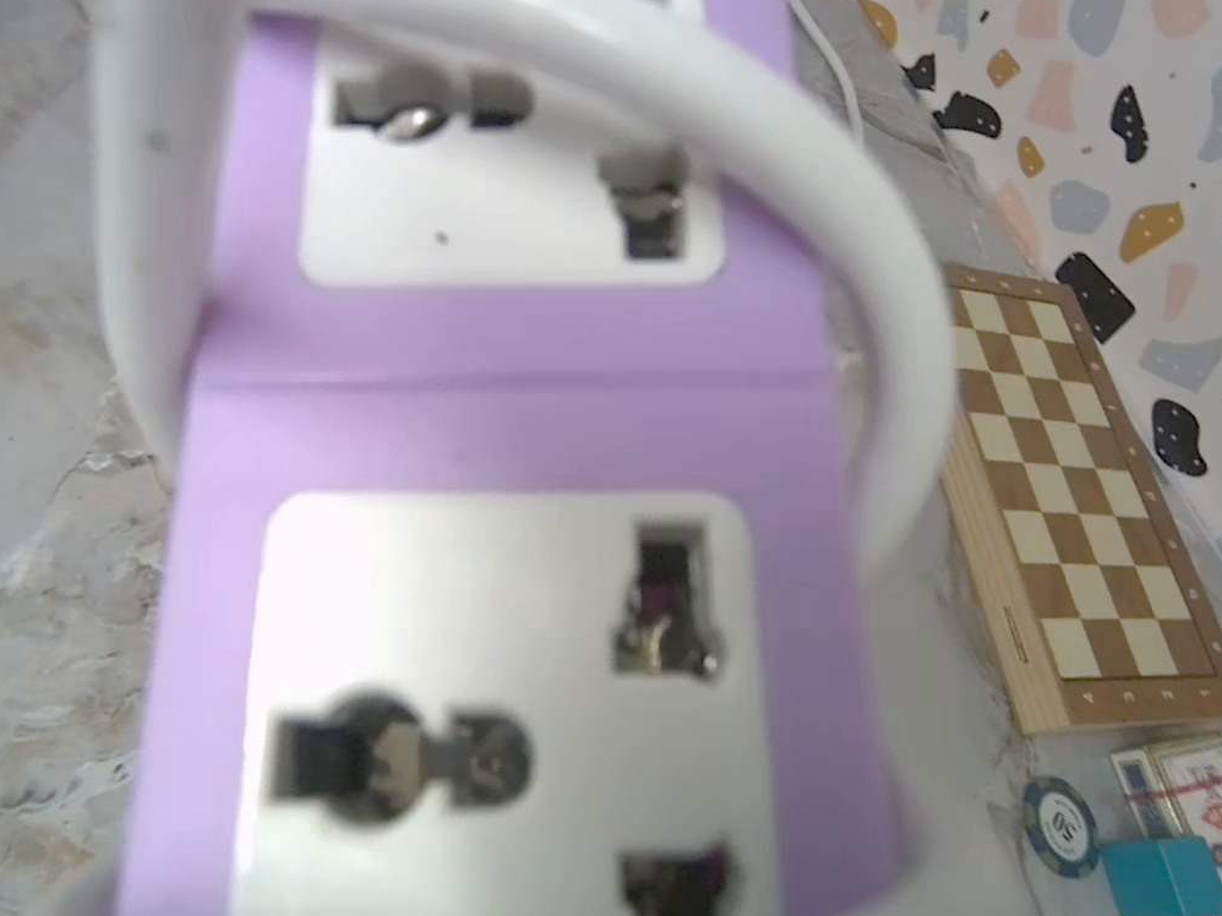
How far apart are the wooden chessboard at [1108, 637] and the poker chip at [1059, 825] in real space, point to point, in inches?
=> about 3.4 inches
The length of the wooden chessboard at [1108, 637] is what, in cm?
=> about 23.8 centimetres
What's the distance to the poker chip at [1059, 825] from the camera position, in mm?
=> about 374 millimetres
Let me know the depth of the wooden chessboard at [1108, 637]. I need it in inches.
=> about 15.4 inches
